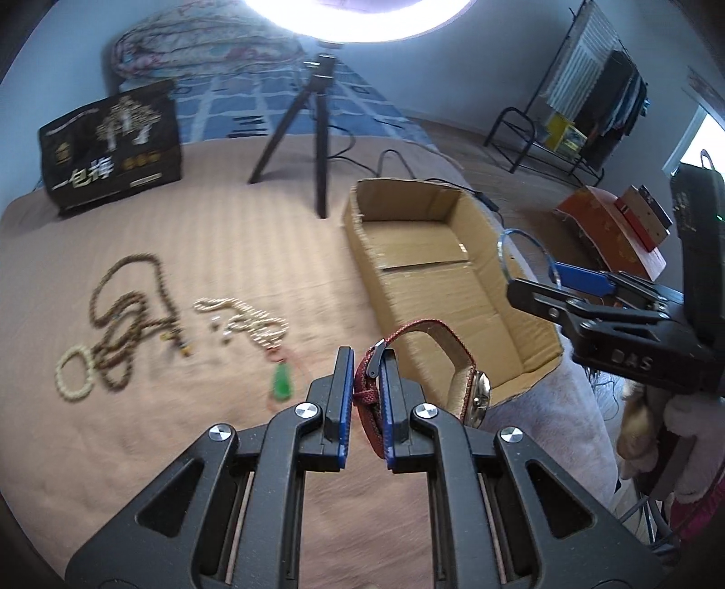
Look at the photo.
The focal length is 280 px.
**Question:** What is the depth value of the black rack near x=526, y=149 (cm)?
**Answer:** Roughly 135.2 centimetres from the viewpoint.

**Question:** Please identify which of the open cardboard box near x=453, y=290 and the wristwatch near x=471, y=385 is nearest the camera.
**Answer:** Pretty sure it's the wristwatch.

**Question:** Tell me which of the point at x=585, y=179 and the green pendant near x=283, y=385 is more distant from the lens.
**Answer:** That's the point at x=585, y=179.

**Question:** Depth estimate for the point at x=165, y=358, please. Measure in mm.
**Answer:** That's 197 millimetres.

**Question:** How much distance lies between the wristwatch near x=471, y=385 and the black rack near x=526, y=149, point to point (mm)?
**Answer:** About 1799 millimetres.

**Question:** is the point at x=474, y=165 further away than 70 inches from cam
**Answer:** no

